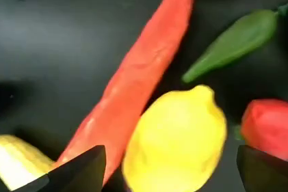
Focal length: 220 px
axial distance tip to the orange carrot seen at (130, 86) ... 2.7 cm.
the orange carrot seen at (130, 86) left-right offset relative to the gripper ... 2.5 cm to the left.
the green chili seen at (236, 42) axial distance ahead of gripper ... 2.5 cm.
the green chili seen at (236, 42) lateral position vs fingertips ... 3.1 cm to the right.
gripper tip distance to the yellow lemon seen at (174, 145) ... 0.7 cm.
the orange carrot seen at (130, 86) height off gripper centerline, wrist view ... 3.0 cm up.
